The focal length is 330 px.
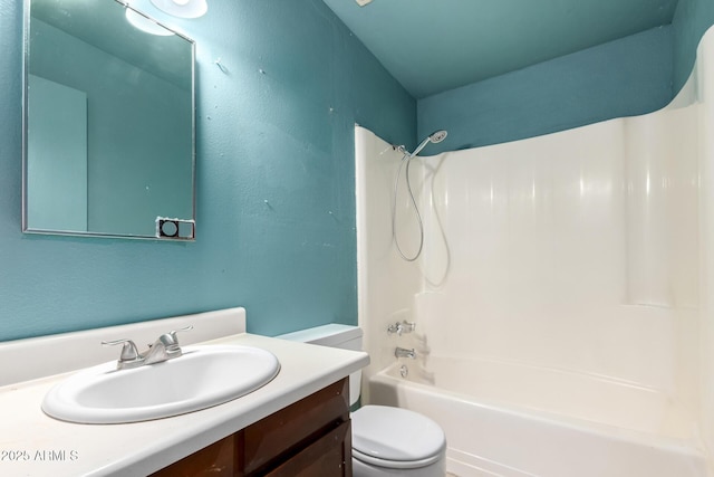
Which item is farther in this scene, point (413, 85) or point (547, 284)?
point (413, 85)

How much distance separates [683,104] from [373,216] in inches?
62.2

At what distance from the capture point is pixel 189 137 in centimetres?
111

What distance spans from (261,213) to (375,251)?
835mm

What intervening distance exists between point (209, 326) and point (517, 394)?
1953 mm

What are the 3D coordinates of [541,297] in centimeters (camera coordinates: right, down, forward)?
(118, 38, 214)

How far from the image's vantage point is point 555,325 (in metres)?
2.09

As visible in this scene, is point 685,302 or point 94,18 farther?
point 685,302

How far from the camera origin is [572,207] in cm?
207

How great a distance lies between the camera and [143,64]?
1.02m

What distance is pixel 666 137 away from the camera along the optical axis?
1.77m

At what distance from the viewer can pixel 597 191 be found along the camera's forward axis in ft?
6.56

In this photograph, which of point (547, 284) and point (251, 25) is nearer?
point (251, 25)

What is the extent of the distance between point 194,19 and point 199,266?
0.84 meters

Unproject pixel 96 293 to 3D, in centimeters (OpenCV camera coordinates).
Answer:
(-69, 14, 88)

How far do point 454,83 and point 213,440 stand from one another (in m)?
2.71

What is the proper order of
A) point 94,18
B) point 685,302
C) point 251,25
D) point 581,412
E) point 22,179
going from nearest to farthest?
point 22,179 → point 94,18 → point 251,25 → point 685,302 → point 581,412

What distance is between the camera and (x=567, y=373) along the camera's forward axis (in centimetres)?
201

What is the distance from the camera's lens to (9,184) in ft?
2.48

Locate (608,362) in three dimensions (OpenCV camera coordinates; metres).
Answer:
(1.44, 0.71, 1.91)

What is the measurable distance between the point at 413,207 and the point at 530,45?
1252 mm

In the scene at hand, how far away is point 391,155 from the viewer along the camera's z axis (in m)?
2.23

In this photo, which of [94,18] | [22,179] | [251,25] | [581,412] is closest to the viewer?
[22,179]
